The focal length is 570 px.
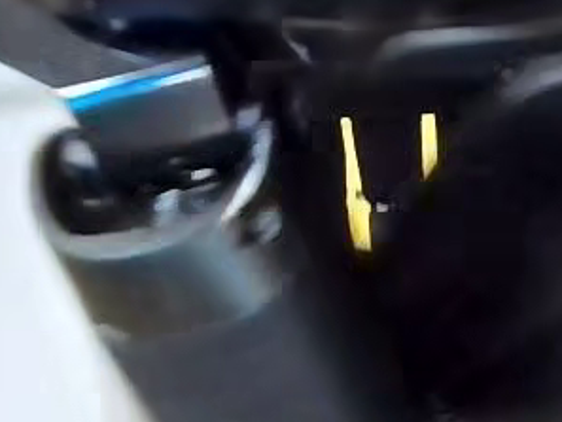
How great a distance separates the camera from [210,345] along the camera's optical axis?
0.211ft

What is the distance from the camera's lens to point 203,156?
0.06m

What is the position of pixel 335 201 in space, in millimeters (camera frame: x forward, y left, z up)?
(74, -7, 1)

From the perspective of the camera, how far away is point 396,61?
0.06 m

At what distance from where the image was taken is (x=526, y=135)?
0.06m

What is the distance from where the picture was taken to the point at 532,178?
0.208ft

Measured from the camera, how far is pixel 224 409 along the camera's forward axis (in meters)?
0.07

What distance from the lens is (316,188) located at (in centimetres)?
7.0

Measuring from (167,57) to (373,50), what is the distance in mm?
21

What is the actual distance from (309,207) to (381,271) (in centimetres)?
1.9

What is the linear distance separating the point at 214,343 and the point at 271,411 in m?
0.01

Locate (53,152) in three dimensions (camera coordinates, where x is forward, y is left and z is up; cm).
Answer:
(6.8, 2.3, 0.6)

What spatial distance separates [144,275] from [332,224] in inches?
0.89

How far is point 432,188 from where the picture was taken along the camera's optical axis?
0.233ft

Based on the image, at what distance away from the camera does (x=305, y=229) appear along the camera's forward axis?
6.5cm

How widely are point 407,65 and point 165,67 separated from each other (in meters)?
0.02

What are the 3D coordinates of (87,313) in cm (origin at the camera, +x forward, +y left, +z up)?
(6.6, 2.0, -1.1)
